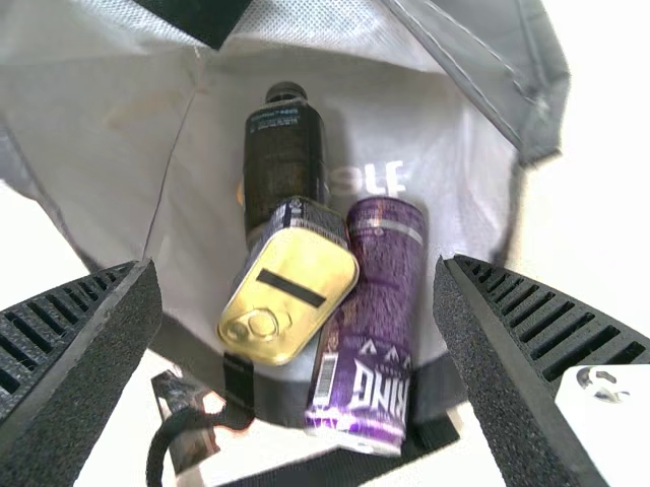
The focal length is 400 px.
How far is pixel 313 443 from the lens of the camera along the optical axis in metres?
0.248

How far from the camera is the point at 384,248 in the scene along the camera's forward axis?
9.92 inches

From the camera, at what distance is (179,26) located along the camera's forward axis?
12.0 cm

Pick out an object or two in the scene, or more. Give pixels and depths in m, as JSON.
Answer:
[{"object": "dark bottle", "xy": [284, 163], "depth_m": 0.297}]

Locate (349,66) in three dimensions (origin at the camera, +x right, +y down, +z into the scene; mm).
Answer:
(25, -181, 408)

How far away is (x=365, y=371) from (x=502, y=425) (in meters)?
0.143

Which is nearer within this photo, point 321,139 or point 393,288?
point 393,288

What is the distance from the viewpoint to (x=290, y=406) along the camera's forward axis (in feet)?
0.839

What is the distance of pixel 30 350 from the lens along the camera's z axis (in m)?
0.074

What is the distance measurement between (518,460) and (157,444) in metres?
0.264

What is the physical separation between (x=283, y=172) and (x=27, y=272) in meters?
0.263

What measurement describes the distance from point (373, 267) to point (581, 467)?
0.194 metres

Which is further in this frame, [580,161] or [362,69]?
[362,69]

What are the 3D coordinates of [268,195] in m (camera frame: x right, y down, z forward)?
(-0.041, -0.034, 0.288)

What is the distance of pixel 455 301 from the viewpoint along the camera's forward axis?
0.099 m

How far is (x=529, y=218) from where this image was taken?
0.306 meters

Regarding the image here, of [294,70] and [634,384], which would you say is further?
[294,70]

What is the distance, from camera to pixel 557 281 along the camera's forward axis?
27.7 centimetres
